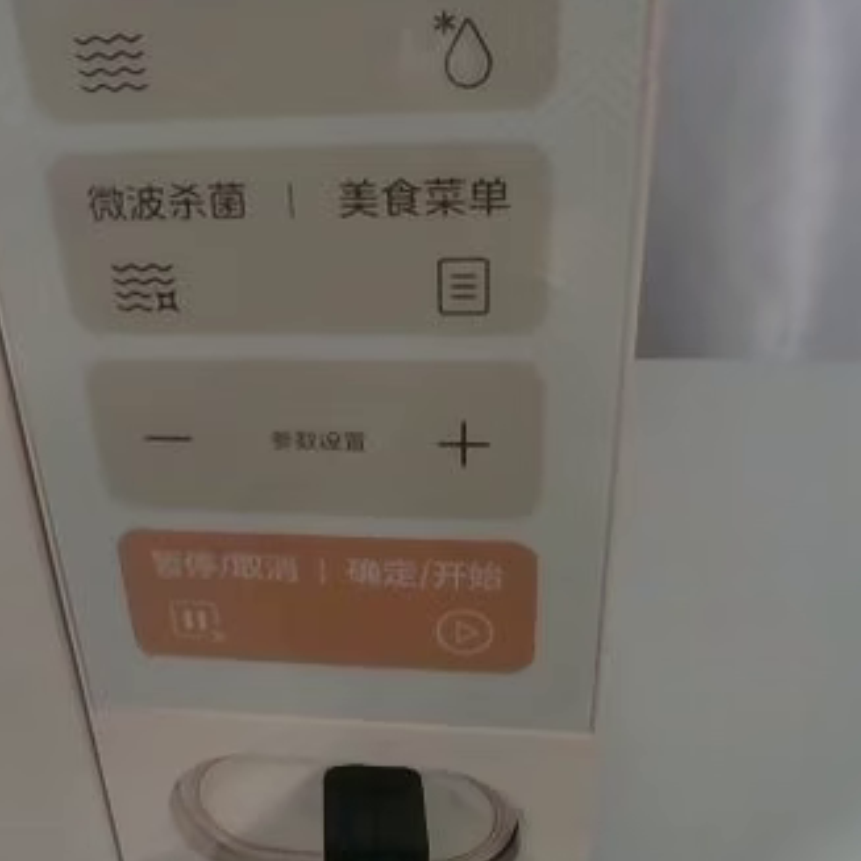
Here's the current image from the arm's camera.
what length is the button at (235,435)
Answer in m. In real life, the button at (235,435) is about 0.06 m long.
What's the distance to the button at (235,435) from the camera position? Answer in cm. The z-distance from the camera to the button at (235,435) is 14 cm.
